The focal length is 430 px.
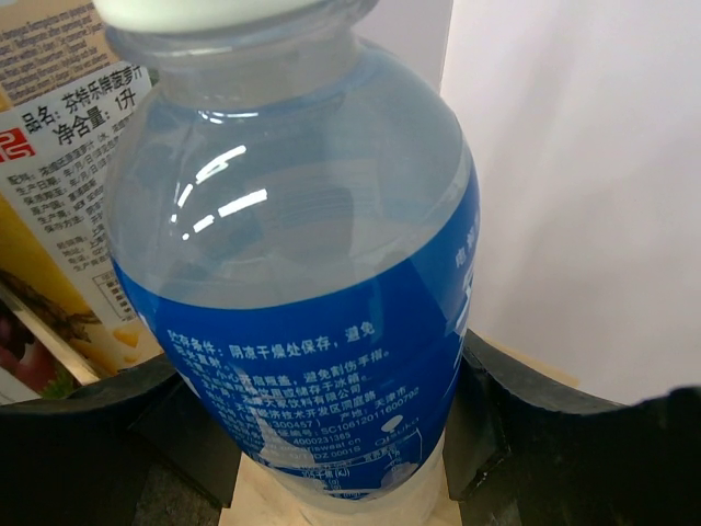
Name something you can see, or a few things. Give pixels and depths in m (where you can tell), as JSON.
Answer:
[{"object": "printed carton", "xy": [55, 164], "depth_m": 0.109}, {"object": "blue-labelled water bottle", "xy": [318, 296]}]

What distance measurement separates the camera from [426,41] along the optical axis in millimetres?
362

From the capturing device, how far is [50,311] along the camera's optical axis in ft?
0.444

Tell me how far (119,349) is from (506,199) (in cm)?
30.1

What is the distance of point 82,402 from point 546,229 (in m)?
0.331

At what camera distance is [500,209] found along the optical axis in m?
0.367

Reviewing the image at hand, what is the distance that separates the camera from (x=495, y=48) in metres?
0.321

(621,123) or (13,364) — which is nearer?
(13,364)

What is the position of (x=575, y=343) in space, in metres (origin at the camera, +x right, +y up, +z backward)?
(0.166, -0.063, -0.328)

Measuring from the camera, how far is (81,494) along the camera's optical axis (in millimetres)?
31

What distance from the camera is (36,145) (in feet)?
0.341

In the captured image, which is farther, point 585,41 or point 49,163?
point 585,41

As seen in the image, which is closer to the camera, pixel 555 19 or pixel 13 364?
pixel 13 364

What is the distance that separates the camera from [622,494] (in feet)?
0.094

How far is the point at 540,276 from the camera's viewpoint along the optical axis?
13.51 inches

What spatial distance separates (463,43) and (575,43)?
0.376ft

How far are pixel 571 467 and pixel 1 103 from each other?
0.413ft

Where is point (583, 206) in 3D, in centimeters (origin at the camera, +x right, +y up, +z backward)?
(14.8, 3.6, -28.2)
